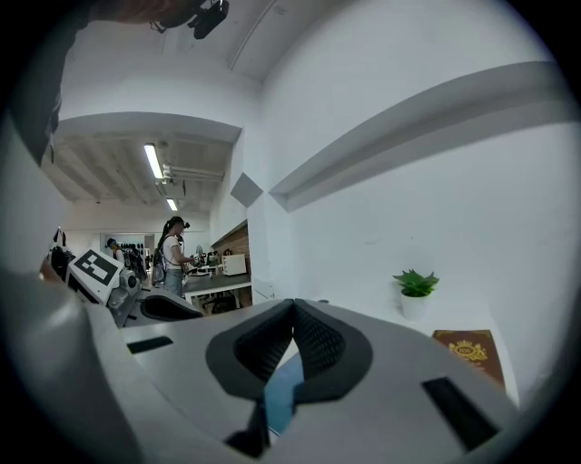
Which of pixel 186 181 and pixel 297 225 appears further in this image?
pixel 186 181

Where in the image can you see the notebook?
[281,395]

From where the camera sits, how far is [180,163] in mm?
2329

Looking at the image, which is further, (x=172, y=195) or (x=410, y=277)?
(x=172, y=195)

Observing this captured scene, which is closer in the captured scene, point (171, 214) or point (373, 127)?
point (373, 127)

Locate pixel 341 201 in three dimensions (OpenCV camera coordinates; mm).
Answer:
(252, -156, 664)

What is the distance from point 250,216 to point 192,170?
2.164 meters

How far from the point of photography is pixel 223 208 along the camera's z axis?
253.4 cm

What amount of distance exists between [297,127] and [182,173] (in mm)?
2755

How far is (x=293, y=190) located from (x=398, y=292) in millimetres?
863

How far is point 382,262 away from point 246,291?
194.9 cm

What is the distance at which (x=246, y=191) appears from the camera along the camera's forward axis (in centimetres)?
104.4

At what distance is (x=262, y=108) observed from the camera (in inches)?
42.63

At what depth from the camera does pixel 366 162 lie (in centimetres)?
54.2

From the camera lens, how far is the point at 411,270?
0.411 m

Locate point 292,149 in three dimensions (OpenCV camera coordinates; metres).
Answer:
(0.003, -0.472, 0.716)

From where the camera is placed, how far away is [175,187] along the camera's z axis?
2663 millimetres

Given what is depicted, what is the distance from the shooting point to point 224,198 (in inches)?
97.55
